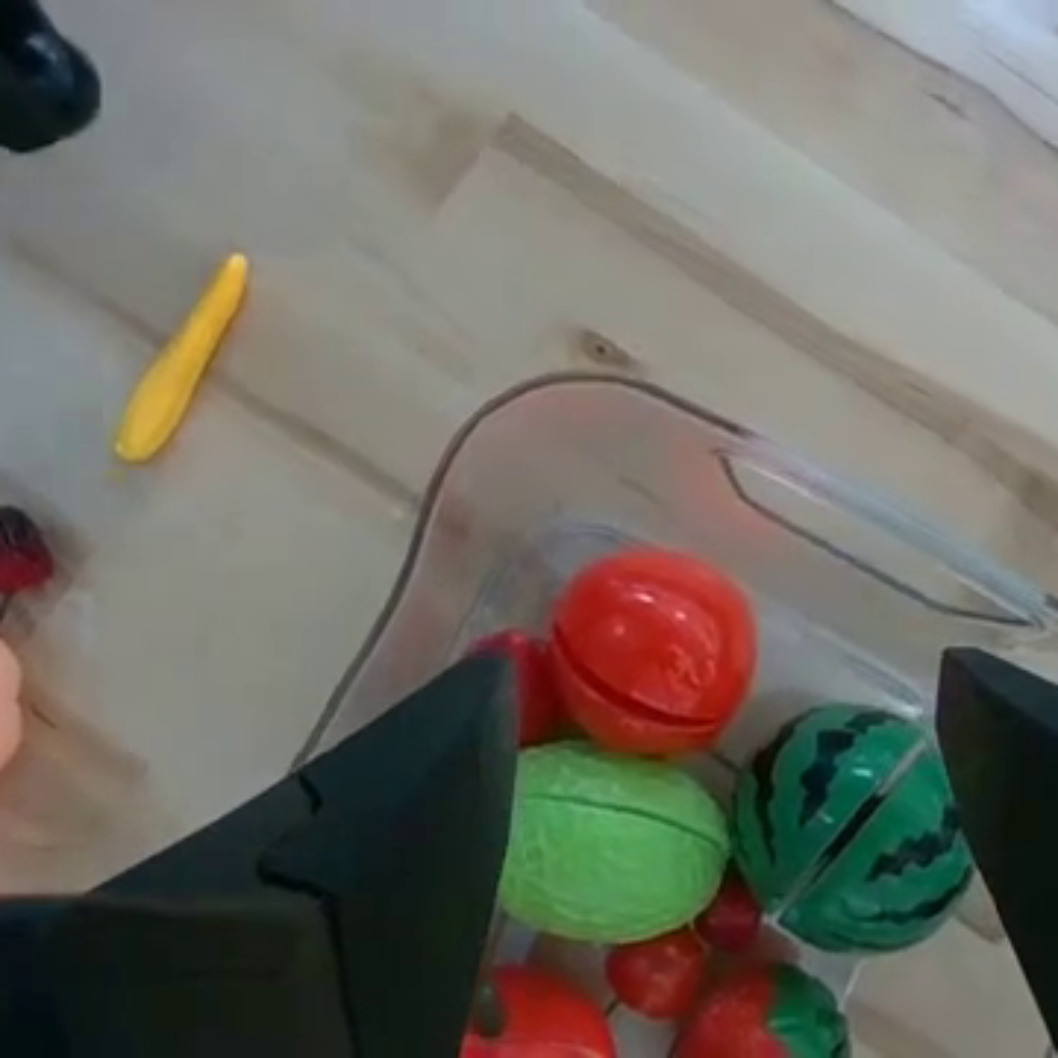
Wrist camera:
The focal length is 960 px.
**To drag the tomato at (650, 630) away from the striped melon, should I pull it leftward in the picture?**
Yes.

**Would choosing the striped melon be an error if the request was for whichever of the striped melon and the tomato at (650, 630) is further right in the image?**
No.

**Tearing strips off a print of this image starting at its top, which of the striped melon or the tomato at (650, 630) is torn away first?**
The tomato.

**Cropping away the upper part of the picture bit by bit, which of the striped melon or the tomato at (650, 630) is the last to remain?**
The striped melon.

